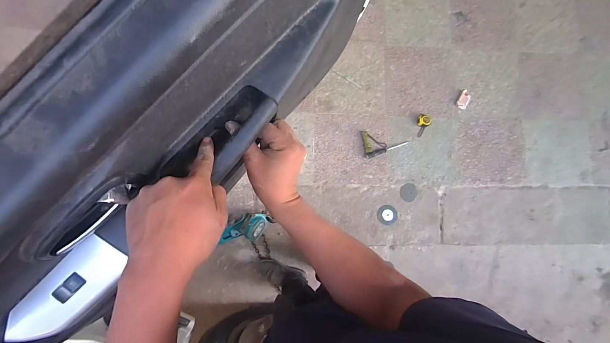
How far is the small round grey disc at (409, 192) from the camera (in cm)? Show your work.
Endpoints: (408, 183), (408, 202)
True size ≈ 10.3 cm
Size in the image = 202 - 183 = 19 px
Focal length ≈ 280 px
Distance from the camera = focal length · true size / size in the image = 280 · 10.3 / 19 = 151.8 cm
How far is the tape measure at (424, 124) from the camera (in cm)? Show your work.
Endpoints: (432, 117), (417, 136)
True size ≈ 12.7 cm
Size in the image = √((432 - 417)² + (136 - 117)²) = 24 px
Distance from the camera = focal length · true size / size in the image = 280 · 12.7 / 24 = 148.2 cm
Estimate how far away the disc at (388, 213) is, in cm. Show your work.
Endpoints: (377, 215), (397, 215)
True size ≈ 10.8 cm
Size in the image = 397 - 377 = 20 px
Distance from the camera = focal length · true size / size in the image = 280 · 10.8 / 20 = 151.2 cm
